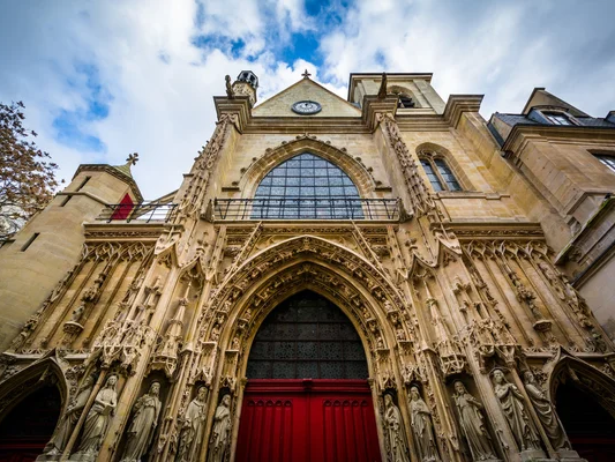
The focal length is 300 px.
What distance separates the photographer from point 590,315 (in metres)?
5.44

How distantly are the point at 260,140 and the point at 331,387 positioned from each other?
8.59 m

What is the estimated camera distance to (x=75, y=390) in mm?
4280

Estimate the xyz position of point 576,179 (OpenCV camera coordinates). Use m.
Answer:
(5.83, -1.12, 6.55)

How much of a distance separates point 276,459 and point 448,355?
10.5ft

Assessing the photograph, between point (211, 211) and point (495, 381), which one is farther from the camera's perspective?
point (211, 211)

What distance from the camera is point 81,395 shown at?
13.3 ft

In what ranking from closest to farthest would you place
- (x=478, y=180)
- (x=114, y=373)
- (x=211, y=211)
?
1. (x=114, y=373)
2. (x=211, y=211)
3. (x=478, y=180)

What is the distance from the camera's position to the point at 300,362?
238 inches

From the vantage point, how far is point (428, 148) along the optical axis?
1080cm

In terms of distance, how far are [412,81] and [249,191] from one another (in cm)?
1247

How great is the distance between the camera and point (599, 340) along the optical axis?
511 centimetres

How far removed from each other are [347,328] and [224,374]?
265cm

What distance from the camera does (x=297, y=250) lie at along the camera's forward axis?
22.8 feet

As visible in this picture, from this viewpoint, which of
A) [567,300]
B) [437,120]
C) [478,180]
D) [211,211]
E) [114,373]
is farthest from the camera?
[437,120]

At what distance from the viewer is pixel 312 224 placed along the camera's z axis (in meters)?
7.27

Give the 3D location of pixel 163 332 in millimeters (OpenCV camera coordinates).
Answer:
(-2443, 1707, 5102)

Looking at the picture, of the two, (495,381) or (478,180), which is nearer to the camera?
(495,381)

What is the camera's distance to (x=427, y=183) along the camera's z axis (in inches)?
338

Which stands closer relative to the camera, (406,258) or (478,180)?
(406,258)

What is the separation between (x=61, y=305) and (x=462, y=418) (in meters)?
7.04

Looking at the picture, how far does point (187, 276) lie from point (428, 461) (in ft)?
16.1

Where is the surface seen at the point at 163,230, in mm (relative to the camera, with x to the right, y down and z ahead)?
(-3017, -16, 6299)
